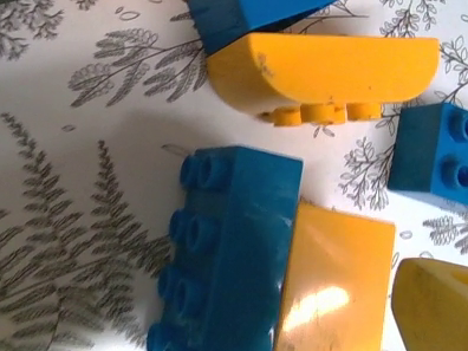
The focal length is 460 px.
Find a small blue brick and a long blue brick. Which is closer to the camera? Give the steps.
Small blue brick: at (454, 157), depth ≈ 15.0 cm
Long blue brick: at (231, 267), depth ≈ 11.1 cm
Compare the depths: 11.1 < 15.0
Answer: long blue brick
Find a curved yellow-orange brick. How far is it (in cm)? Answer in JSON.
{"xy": [325, 71], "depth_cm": 12.5}
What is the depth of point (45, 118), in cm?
13.3
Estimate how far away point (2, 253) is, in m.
0.126
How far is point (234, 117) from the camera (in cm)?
15.0
